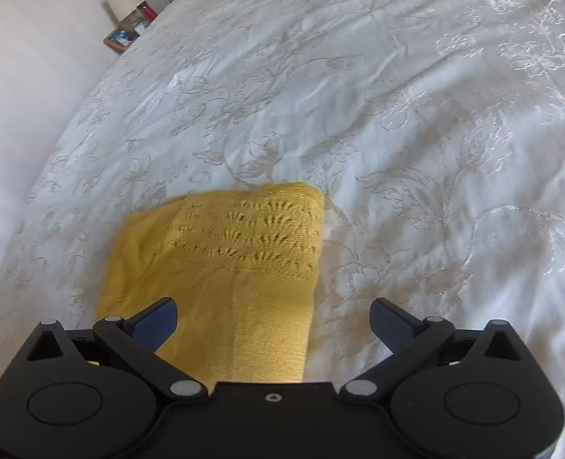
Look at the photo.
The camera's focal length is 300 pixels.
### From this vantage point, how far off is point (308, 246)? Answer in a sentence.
The depth of point (308, 246) is 191 mm.

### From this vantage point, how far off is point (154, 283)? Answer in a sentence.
The depth of point (154, 283) is 237 mm.

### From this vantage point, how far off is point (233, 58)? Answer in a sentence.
The depth of point (233, 58) is 394 mm.

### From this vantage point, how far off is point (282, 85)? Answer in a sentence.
The depth of point (282, 85) is 294 mm.

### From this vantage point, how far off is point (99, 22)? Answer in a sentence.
The depth of point (99, 22) is 1236 mm.

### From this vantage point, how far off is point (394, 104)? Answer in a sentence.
The depth of point (394, 104) is 214 mm.

